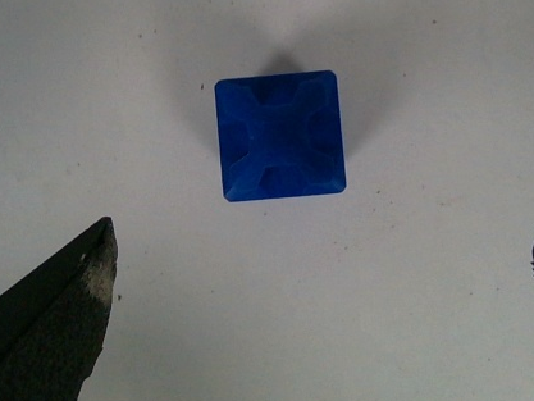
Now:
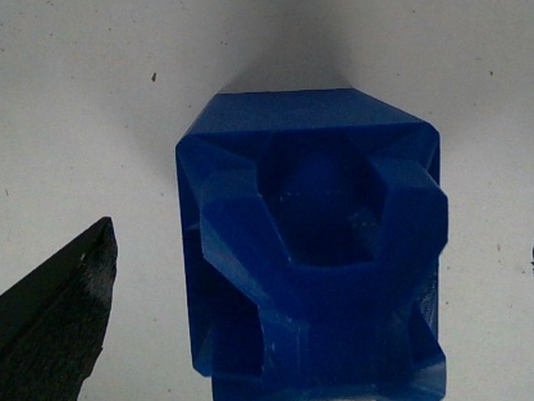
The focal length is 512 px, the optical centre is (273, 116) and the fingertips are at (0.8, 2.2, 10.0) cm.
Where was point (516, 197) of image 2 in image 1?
[430, 153]
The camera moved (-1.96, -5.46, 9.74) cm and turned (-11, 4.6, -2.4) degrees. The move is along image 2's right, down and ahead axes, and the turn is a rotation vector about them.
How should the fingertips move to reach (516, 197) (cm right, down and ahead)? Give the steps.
Match in image 1: (430, 153)
Lens distortion: small
Corrected for the turn = (430, 153) rotated by (11, -4.6, 2.4) degrees = (387, 60)
Shift in y = 60 − 197 = -137 px
Pixels from centre = 60 − 116 = -56 px
Depth = (focal length × move down − pixels from centre × move ahead) / shift = (512 × (-5.46) − (-56) × 9.74) / (-137) = (-2795.52 − (-545.44)) / (-137) = -2250.08 / (-137) = 16.4 cm
Right of the camera = (x − centre x) × depth / focal length = (516 − 273) × 16.4 / 512 = 7.8 cm
Down from the camera = (y − centre y) × depth / focal length = (197 − 116) × 16.4 / 512 = 2.6 cm
From the fingertips = (right, down, depth) − fingertips = (7.8, 2.6, 16.4) − (0.8, 2.2, 10.0) = (7.0, 0.4, 6.4) cm
Between the fingers? no
